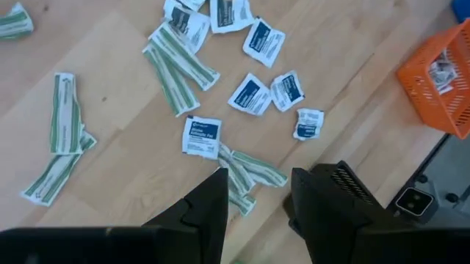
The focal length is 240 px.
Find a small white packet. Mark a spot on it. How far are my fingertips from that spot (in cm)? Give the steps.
Where the fingertips would meet: pixel (258, 175), depth ≈ 11.0 cm
Small white packet: pixel (265, 39), depth ≈ 30.8 cm
Forward = object depth - fingertip depth = 30.8 - 11.0 = 19.8 cm
Right of the fingertips ≈ 2.7 cm
Down from the fingertips ≈ -14.3 cm
Distance = √(forward² + right² + down²) = √(19.8² + 2.7² + (-14.3)²) = 24.6 cm
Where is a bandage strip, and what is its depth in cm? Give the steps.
Pixel: (66, 123)
Edge pixels: (66, 72), (66, 154)
Apparent size = 154 - 72 = 82 px
True size ≈ 8.6 cm
Depth = focal length × true size / apparent size = 240 × 8.6 / 82 = 25.2 cm
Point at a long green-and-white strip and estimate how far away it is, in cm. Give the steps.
Pixel: (165, 39)
Edge pixels: (156, 30), (212, 85)
Apparent size = √((212 - 156)² + (85 - 30)²) = 78 px
True size ≈ 8.7 cm
Depth = focal length × true size / apparent size = 240 × 8.7 / 78 = 26.8 cm
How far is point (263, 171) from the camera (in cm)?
33.0
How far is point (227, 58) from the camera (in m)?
0.298
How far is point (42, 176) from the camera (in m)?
0.248
